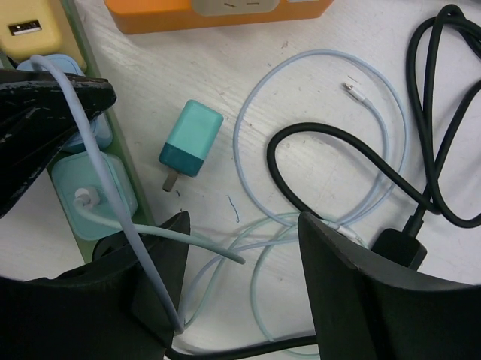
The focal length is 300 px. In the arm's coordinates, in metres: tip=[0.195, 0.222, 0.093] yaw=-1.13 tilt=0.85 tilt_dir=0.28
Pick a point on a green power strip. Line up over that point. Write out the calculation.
Green power strip: at (143, 217)
Going straight down, the gripper lands at: (225, 202)
Offset right in the picture ≈ -0.060 m
Offset up in the picture ≈ -0.008 m
Picture right, in the arm's axes = (cos(yaw), sin(yaw)) = (cos(-1.13), sin(-1.13)) = (0.427, -0.904)
Picture up, in the arm's axes = (-sin(yaw), cos(yaw)) = (0.904, 0.427)
Move = offset right × picture right + offset up × picture up = -0.060 × (0.427, -0.904) + (-0.008) × (0.904, 0.427) = (-0.033, 0.051) m
Goal = tip + move = (0.195, 0.222) + (-0.033, 0.051) = (0.162, 0.273) m
Distance to move = √((-0.033)² + 0.051²) = 0.061 m
Lined up before moving (within 0.02 m)? 0.061 ≥ 0.02, so no
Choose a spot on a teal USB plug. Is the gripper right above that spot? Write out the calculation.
Teal USB plug: at (186, 149)
Going straight down, the gripper lands at: (225, 202)
Offset right in the picture ≈ -0.029 m
Offset up in the picture ≈ 0.038 m
Picture right, in the arm's axes = (cos(yaw), sin(yaw)) = (cos(-1.13), sin(-1.13)) = (0.427, -0.904)
Picture up, in the arm's axes = (-sin(yaw), cos(yaw)) = (0.904, 0.427)
Move = offset right × picture right + offset up × picture up = -0.029 × (0.427, -0.904) + 0.038 × (0.904, 0.427) = (0.022, 0.042) m
Goal = tip + move = (0.195, 0.222) + (0.022, 0.042) = (0.217, 0.264) m
Distance to move = √(0.022² + 0.042²) = 0.047 m
Lined up (within 0.02 m)? 0.047 ≥ 0.02, so no
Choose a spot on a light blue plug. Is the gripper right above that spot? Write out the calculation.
Light blue plug: at (101, 129)
Going straight down, the gripper lands at: (225, 202)
Offset right in the picture ≈ -0.071 m
Offset up in the picture ≈ 0.046 m
Picture right, in the arm's axes = (cos(yaw), sin(yaw)) = (cos(-1.13), sin(-1.13)) = (0.427, -0.904)
Picture up, in the arm's axes = (-sin(yaw), cos(yaw)) = (0.904, 0.427)
Move = offset right × picture right + offset up × picture up = -0.071 × (0.427, -0.904) + 0.046 × (0.904, 0.427) = (0.011, 0.084) m
Goal = tip + move = (0.195, 0.222) + (0.011, 0.084) = (0.206, 0.306) m
Distance to move = √(0.011² + 0.084²) = 0.085 m
Lined up (within 0.02 m)? 0.085 ≥ 0.02, so no
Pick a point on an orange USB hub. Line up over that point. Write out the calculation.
Orange USB hub: at (136, 16)
Going straight down, the gripper lands at: (225, 202)
Offset right in the picture ≈ -0.059 m
Offset up in the picture ≈ 0.121 m
Picture right, in the arm's axes = (cos(yaw), sin(yaw)) = (cos(-1.13), sin(-1.13)) = (0.427, -0.904)
Picture up, in the arm's axes = (-sin(yaw), cos(yaw)) = (0.904, 0.427)
Move = offset right × picture right + offset up × picture up = -0.059 × (0.427, -0.904) + 0.121 × (0.904, 0.427) = (0.084, 0.105) m
Goal = tip + move = (0.195, 0.222) + (0.084, 0.105) = (0.279, 0.327) m
Distance to move = √(0.084² + 0.105²) = 0.134 m
Lined up before moving (within 0.02 m)? 0.134 ≥ 0.02, so no
